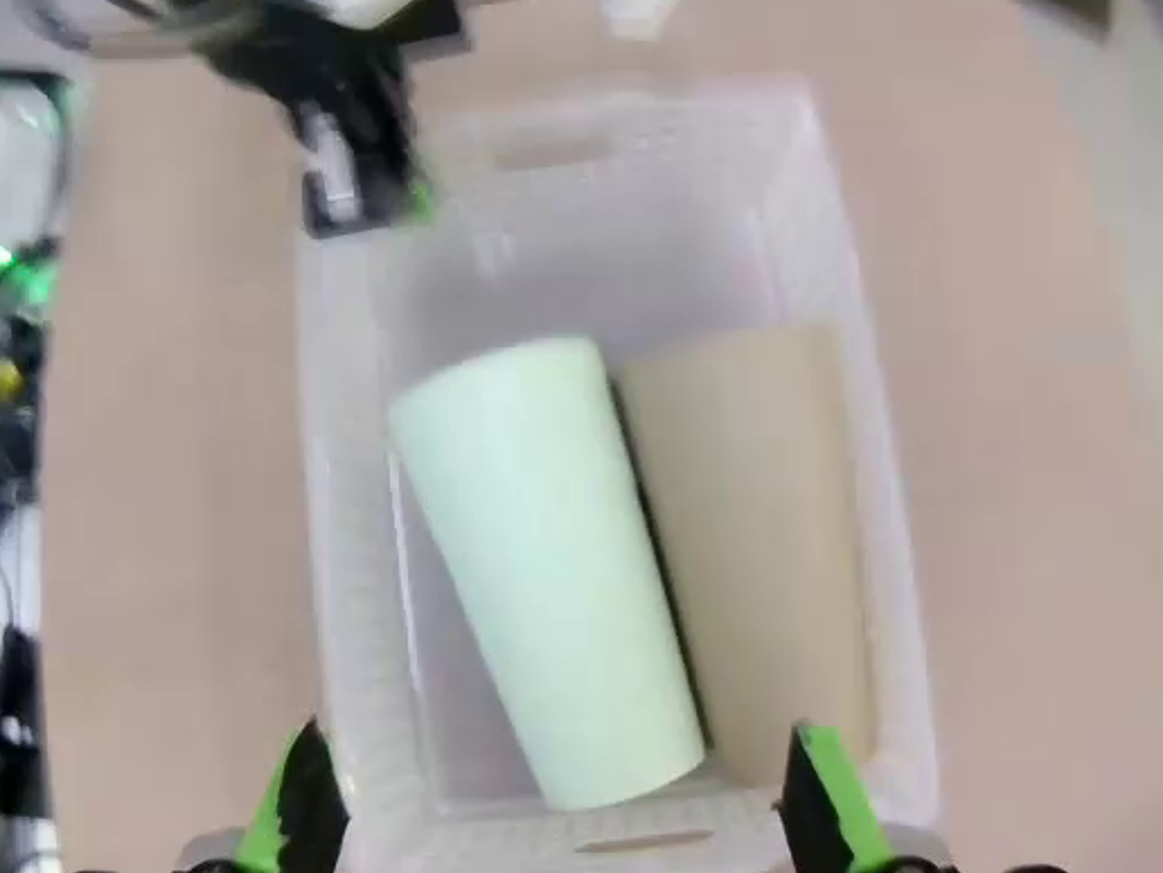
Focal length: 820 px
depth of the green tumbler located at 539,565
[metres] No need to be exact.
About 0.26 m.
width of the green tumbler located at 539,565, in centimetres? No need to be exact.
Approximately 7 cm.
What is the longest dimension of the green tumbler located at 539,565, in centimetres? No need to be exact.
15 cm end to end.
